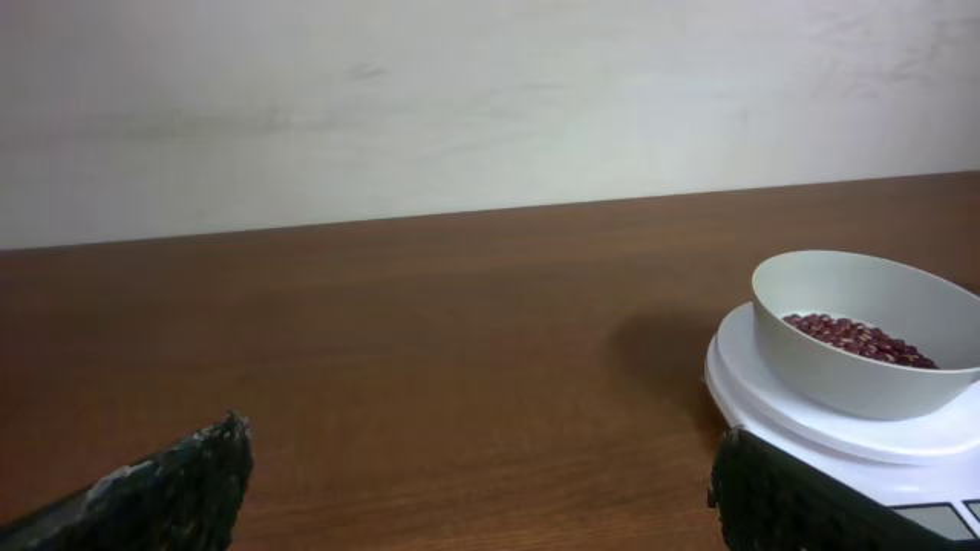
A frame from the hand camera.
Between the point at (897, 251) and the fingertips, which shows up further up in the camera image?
the point at (897, 251)
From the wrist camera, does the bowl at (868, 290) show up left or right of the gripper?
right
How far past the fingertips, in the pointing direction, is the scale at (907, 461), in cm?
11.6
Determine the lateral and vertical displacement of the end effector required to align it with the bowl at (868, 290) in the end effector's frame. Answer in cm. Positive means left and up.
-24.6, -7.6
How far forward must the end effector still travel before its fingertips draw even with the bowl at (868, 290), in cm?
21.4
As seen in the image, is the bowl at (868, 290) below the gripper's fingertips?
no
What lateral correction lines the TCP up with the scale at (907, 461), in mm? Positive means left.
-215
